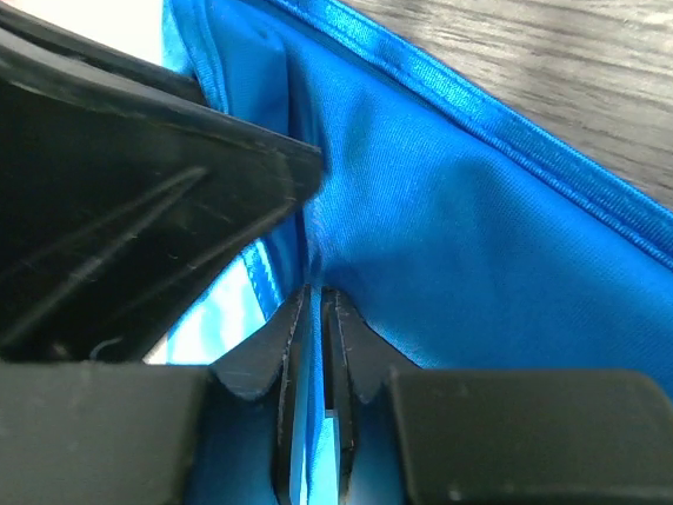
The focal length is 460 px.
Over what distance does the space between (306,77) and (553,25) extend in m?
0.06

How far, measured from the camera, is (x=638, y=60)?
78mm

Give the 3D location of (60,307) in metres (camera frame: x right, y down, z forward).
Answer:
(-0.051, 0.010, 0.084)

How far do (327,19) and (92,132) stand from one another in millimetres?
67

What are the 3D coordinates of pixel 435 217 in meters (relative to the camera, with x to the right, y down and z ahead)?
(0.023, -0.008, 0.108)

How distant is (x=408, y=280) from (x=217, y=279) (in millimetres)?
48

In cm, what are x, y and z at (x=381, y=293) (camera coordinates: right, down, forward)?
(1.2, 1.1, 12.8)

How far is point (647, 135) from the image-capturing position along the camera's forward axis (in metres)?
0.08

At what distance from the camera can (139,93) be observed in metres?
0.08

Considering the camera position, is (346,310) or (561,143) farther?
(346,310)

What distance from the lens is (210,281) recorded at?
106 mm

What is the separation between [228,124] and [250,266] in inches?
2.68

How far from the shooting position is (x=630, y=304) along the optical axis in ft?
0.29

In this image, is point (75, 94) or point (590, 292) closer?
point (75, 94)

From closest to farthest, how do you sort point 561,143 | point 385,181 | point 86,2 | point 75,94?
point 75,94 → point 561,143 → point 385,181 → point 86,2

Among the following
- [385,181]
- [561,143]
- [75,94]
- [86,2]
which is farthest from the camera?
[86,2]

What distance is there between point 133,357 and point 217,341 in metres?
0.10

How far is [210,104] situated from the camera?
11.7 cm

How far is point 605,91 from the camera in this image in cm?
8.2

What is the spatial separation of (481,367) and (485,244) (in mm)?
32

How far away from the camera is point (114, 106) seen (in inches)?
2.94

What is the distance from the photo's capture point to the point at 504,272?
10.2 cm

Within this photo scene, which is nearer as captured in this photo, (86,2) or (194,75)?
(194,75)
